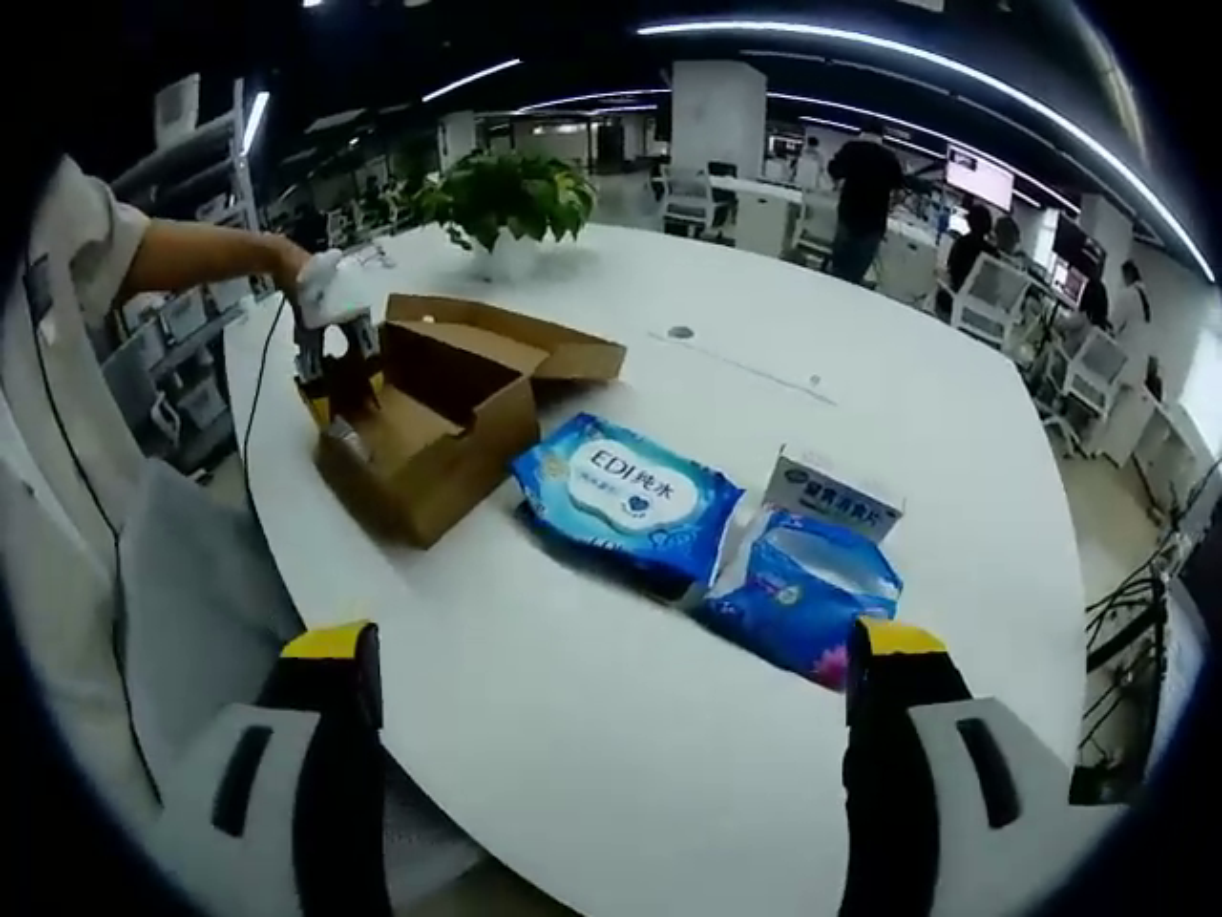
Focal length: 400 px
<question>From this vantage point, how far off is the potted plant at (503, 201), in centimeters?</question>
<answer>Roughly 64.2 centimeters.</answer>
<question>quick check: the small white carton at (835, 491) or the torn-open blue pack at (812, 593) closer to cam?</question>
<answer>The torn-open blue pack.</answer>
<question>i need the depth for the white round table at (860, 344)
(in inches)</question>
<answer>Roughly 22.8 inches.</answer>
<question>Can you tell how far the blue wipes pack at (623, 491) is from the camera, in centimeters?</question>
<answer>Roughly 31.3 centimeters.</answer>
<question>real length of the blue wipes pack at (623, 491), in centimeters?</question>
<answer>Roughly 17.3 centimeters.</answer>
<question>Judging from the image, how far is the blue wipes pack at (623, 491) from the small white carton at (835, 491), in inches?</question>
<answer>Roughly 6.7 inches.</answer>
